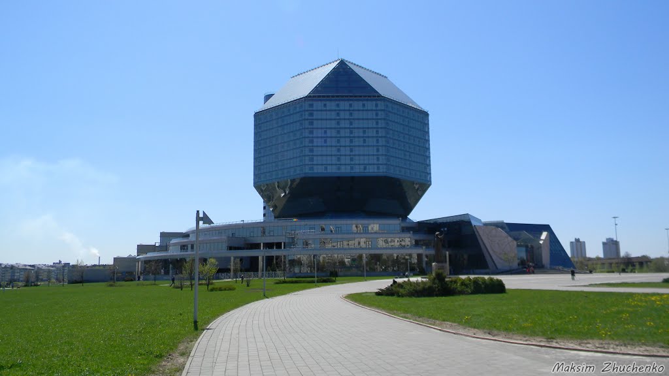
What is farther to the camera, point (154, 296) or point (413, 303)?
point (154, 296)

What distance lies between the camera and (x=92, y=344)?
16297 millimetres

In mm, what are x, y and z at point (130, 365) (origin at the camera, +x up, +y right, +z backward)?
(-4476, -5152, -12805)

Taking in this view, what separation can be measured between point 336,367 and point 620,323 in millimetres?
11140

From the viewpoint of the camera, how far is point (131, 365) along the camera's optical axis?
12.8 metres

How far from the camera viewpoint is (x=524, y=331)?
16656 mm

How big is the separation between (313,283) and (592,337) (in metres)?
55.4

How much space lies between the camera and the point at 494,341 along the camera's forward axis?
50.1 ft

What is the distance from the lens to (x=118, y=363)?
12969mm

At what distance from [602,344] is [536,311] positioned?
907 cm

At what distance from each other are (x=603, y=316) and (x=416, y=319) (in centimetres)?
720

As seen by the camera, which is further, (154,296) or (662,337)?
(154,296)

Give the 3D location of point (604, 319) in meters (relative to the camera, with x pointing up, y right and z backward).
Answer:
(-4.85, 9.96, -18.70)

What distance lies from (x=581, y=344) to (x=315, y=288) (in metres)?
42.3

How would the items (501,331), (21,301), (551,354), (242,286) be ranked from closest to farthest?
(551,354), (501,331), (21,301), (242,286)

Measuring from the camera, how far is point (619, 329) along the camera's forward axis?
639 inches

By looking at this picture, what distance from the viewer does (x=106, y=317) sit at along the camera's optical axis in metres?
25.5

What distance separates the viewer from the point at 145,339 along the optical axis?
17.1 meters

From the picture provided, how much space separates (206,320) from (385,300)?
13568mm

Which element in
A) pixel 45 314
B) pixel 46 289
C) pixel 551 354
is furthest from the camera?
pixel 46 289

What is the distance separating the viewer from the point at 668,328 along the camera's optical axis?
15969 millimetres

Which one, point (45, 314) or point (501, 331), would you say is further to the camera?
point (45, 314)

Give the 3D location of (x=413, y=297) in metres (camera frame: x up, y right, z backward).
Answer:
(-7.72, 5.56, -35.81)
